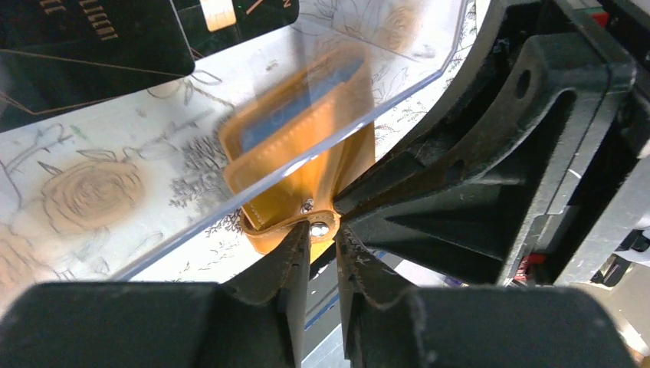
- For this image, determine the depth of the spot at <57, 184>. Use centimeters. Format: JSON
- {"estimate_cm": 9.3}
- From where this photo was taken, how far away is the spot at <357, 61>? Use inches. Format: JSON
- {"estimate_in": 6.0}
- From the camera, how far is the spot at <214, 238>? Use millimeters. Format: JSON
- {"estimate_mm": 148}
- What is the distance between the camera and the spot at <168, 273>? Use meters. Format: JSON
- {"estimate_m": 0.140}
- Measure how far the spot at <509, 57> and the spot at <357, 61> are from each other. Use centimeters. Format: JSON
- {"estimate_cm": 6.5}
